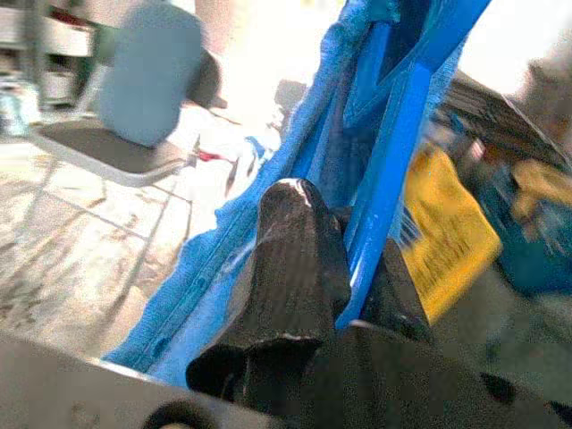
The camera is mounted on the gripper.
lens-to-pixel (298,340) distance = 0.064 m
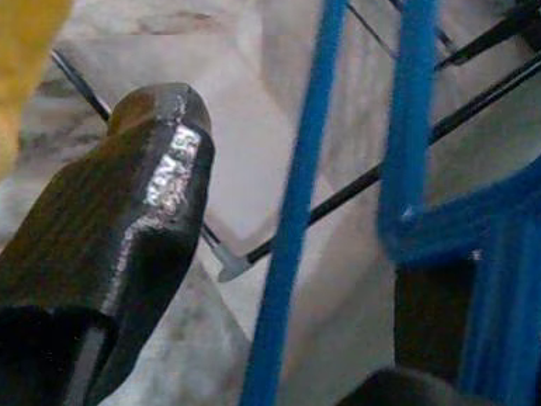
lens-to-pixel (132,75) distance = 0.900 m
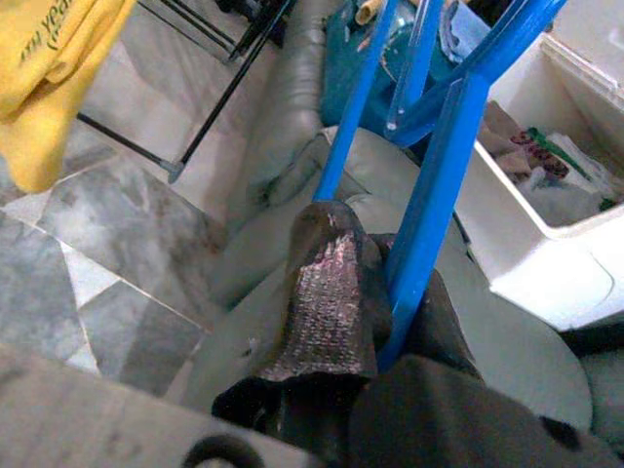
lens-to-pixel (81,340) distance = 0.739 m
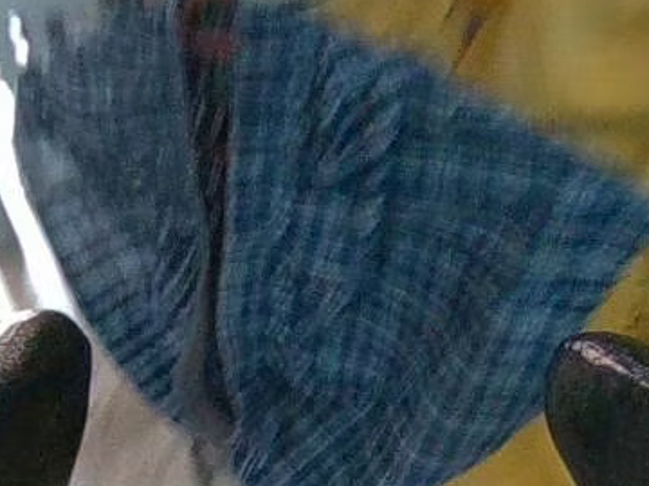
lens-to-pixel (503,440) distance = 0.452 m
